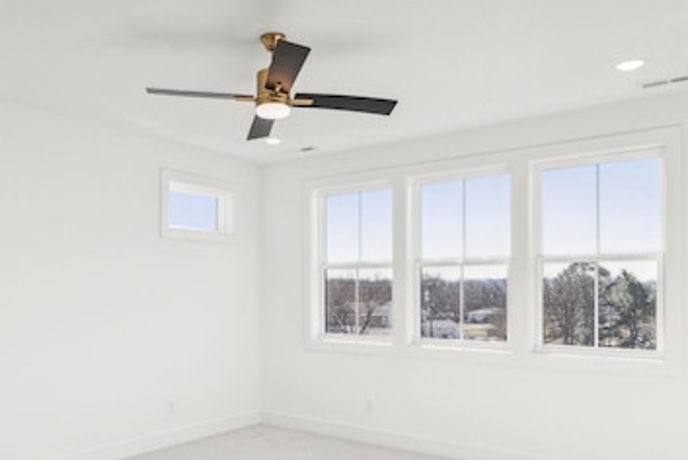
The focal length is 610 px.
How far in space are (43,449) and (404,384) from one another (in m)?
3.08

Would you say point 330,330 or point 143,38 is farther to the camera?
point 330,330

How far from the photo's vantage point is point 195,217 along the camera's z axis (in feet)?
19.1

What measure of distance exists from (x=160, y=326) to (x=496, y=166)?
315cm

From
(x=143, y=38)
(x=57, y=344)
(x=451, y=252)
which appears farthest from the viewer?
(x=451, y=252)

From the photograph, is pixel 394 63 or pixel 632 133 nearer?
pixel 394 63

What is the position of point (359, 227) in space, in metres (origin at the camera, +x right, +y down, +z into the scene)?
(0.12, -0.01, 6.07)

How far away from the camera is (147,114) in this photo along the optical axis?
15.0ft

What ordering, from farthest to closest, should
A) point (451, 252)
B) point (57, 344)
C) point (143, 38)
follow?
1. point (451, 252)
2. point (57, 344)
3. point (143, 38)

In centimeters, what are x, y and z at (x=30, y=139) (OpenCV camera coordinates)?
(-232, -67, 431)

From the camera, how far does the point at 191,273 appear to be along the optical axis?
560 centimetres

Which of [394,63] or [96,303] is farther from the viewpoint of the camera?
[96,303]

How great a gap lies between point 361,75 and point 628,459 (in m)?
3.26

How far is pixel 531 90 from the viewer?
4462 mm

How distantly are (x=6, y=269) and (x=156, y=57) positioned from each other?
192cm

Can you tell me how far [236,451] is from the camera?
5060mm

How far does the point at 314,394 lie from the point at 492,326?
1846 mm

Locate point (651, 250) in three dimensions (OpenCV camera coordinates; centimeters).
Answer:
(214, 17, 472)

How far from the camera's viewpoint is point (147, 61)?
3.57m

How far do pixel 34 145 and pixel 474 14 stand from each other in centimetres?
314

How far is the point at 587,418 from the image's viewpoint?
4.69 metres

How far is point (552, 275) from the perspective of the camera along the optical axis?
16.7 ft

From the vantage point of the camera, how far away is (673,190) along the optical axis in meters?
4.59
